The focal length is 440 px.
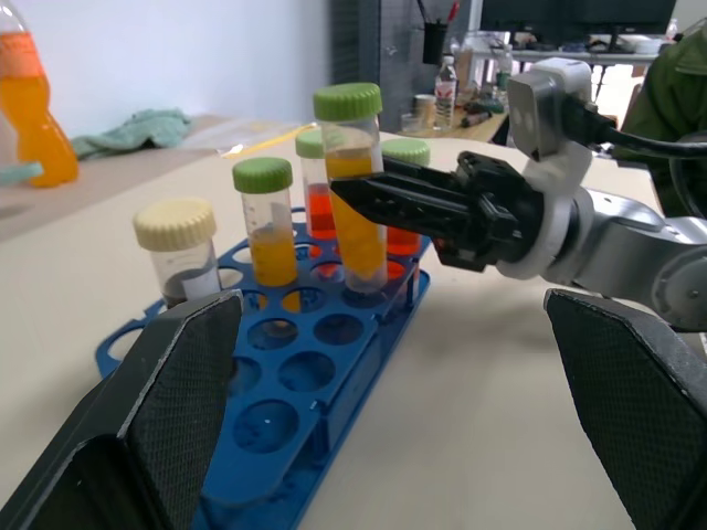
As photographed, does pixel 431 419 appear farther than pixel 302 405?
Yes

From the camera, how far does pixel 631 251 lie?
23.4 cm

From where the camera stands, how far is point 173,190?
545 millimetres

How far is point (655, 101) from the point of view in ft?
2.951

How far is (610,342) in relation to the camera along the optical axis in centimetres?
7.7

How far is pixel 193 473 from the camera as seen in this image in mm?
72

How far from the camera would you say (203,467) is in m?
0.077

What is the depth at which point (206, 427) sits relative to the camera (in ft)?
0.256

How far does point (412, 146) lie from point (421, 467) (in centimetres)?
18.3

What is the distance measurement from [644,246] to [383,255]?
0.457ft

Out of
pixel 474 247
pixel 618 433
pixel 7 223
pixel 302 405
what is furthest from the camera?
pixel 7 223

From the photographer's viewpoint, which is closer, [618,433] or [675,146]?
[618,433]

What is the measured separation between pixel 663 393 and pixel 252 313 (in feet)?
0.711

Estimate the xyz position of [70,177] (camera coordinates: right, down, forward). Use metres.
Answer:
(-0.383, -0.120, 0.578)

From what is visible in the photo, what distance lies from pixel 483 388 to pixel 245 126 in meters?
0.700

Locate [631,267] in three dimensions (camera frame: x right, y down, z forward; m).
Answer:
(0.152, 0.001, 0.239)

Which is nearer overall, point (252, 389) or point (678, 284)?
point (252, 389)

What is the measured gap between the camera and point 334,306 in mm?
249

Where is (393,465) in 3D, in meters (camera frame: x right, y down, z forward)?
(0.019, 0.098, 0.214)

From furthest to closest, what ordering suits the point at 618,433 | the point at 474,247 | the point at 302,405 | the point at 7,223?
the point at 7,223, the point at 474,247, the point at 302,405, the point at 618,433

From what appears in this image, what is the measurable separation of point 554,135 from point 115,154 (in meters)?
0.678

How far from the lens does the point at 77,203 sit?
516 millimetres

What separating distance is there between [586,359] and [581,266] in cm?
18.8
